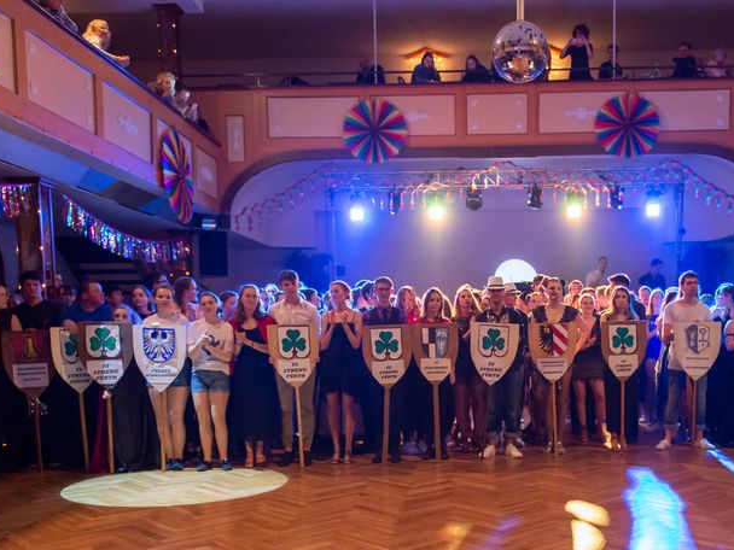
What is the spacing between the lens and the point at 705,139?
8.07 meters

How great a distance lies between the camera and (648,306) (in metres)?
6.65

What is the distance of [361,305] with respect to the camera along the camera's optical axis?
6.25m

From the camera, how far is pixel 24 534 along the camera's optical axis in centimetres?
377

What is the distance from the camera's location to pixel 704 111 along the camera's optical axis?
26.4 feet

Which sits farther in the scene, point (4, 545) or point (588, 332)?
point (588, 332)

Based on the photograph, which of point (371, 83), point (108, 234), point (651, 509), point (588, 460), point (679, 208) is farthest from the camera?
point (679, 208)

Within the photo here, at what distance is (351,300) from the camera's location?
6098 millimetres

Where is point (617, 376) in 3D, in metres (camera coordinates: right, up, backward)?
(2.08, -0.85, -4.82)

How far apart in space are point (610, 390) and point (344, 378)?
2.29 m

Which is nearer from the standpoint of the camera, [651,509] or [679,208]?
[651,509]

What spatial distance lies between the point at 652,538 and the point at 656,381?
3013mm

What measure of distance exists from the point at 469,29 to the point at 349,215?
4.33 metres

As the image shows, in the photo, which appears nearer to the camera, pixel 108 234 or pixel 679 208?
pixel 108 234

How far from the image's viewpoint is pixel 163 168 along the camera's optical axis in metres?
7.56

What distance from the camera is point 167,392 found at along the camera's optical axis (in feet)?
16.2

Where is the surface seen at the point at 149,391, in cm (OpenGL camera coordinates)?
(-165, -90, -497)

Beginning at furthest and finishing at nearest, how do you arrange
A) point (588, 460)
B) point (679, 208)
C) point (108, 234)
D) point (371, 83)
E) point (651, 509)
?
point (679, 208) > point (371, 83) > point (108, 234) > point (588, 460) > point (651, 509)

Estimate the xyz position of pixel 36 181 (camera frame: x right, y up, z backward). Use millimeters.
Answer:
(-3056, 880, -6216)

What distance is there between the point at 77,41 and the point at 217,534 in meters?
4.67

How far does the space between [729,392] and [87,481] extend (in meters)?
5.15

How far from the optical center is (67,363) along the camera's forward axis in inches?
196

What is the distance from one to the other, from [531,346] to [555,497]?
1.30 meters
